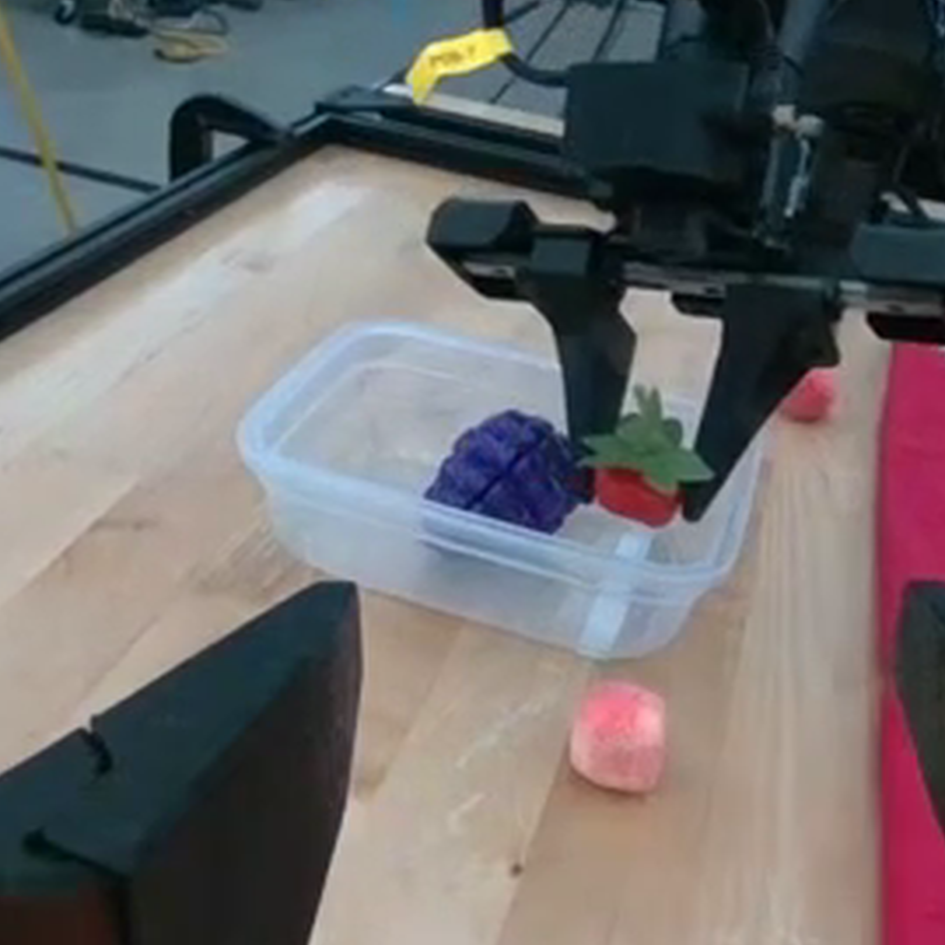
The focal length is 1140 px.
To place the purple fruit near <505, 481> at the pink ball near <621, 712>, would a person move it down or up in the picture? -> down
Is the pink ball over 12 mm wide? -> Yep.
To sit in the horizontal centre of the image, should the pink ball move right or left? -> left
